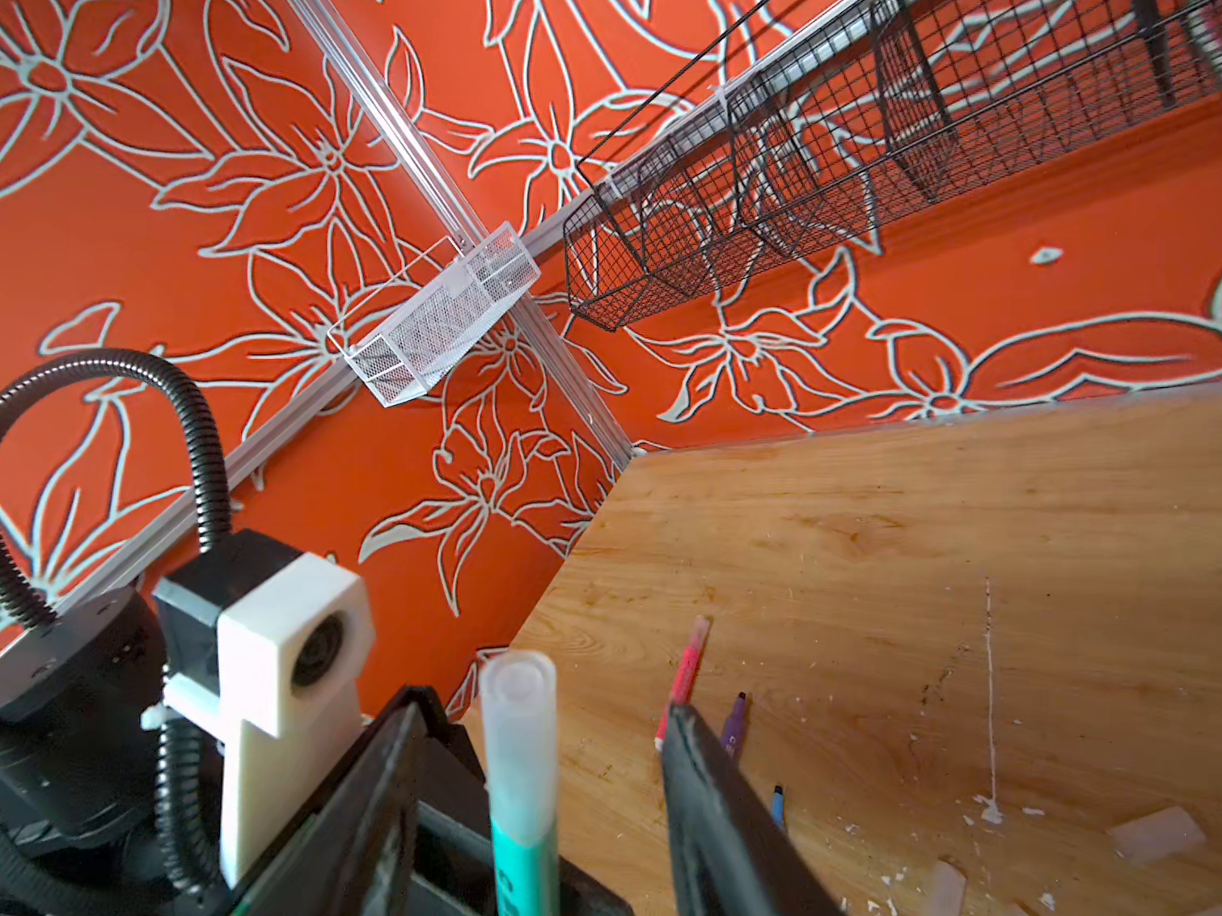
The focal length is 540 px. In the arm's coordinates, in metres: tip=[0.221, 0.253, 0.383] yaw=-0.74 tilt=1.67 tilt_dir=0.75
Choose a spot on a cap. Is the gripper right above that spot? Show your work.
Cap: at (519, 735)
Spot straight below the gripper: below the image
Error right in the image ≈ -0.010 m
Error up in the image ≈ 0.010 m
Image right, in the arm's axes = (cos(yaw), sin(yaw)) = (cos(-0.74), sin(-0.74)) = (0.738, -0.674)
Image up, in the arm's axes = (-sin(yaw), cos(yaw)) = (0.674, 0.738)
Move = error right * image right + error up * image up = -0.010 * (0.738, -0.674) + 0.010 * (0.674, 0.738) = (-0.001, 0.014) m
Target = tip + move = (0.221, 0.253) + (-0.001, 0.014) = (0.220, 0.267) m
Length of the move = sqrt((-0.001)^2 + 0.014^2) = 0.014 m
Lined up (within 0.02 m)? 0.014 < 0.02, so yes
